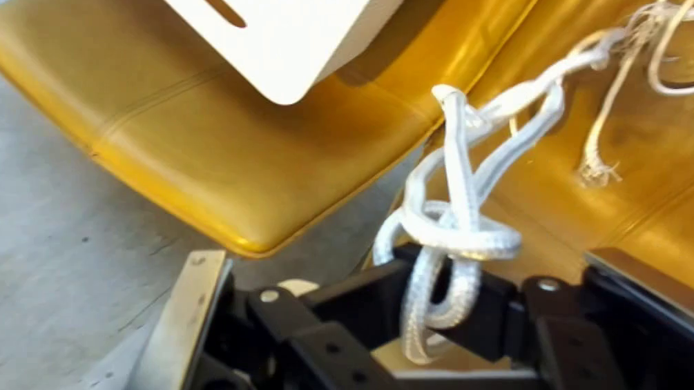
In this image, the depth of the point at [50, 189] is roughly 551 millimeters.
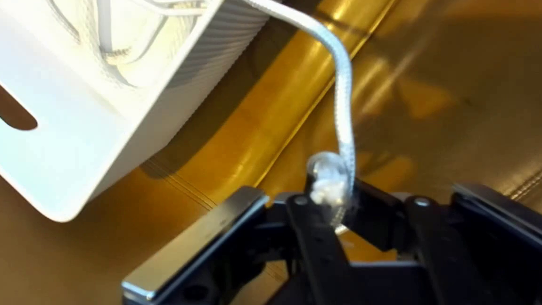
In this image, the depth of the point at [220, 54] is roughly 281 millimeters.
